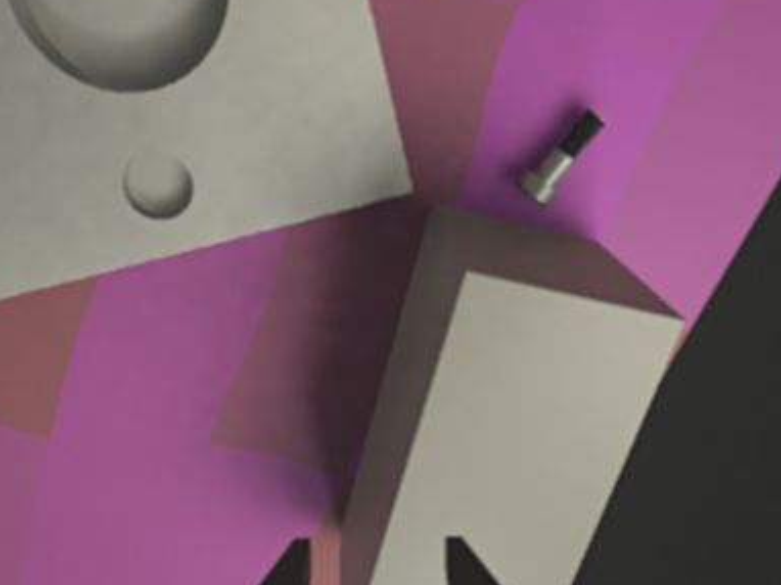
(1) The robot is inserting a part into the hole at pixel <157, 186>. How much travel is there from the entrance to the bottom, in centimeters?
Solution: 0.4 cm
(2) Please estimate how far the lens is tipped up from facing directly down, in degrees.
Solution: 20°
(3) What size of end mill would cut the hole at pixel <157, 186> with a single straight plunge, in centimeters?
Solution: 1.5 cm
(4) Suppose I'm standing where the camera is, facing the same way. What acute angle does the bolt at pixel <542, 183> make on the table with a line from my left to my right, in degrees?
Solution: 52°
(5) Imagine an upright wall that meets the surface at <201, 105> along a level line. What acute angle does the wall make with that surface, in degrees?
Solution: 90°
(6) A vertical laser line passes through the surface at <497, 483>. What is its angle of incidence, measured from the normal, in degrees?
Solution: 0°
